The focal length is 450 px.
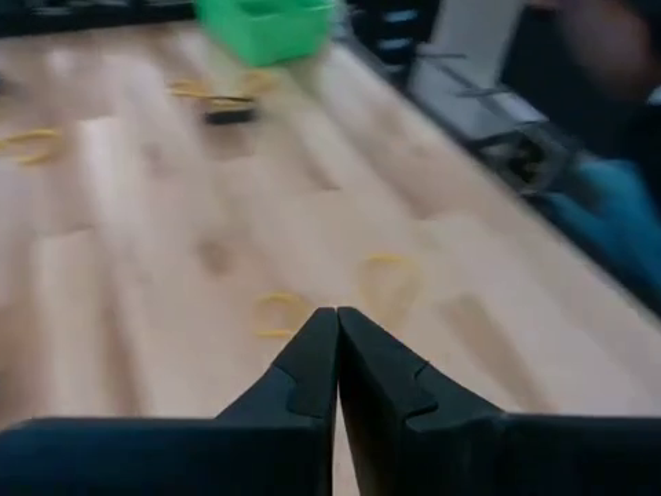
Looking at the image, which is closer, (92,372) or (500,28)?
(92,372)

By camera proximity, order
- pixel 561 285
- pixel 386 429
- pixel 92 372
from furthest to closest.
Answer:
pixel 561 285 → pixel 92 372 → pixel 386 429

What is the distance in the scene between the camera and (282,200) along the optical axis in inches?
13.70

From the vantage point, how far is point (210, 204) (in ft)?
1.10

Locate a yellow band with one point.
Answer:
(284, 316)

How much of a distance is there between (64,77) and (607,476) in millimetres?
530

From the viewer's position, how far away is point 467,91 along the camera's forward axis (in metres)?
2.36

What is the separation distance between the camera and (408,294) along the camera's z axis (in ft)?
0.98

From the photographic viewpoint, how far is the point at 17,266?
10.71 inches

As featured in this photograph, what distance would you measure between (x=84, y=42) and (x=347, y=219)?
396 mm

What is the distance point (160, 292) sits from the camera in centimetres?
27.4

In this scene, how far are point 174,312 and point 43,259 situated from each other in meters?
0.10

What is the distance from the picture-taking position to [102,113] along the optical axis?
39.9 cm

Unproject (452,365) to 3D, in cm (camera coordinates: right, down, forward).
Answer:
(7.1, 6.9, 26.6)

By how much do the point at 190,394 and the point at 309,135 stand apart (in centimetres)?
26.2

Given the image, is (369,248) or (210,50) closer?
(369,248)

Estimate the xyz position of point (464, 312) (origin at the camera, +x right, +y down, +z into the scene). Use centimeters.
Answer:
(8.6, 4.2, 29.5)

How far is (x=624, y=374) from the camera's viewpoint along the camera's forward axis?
0.28 m
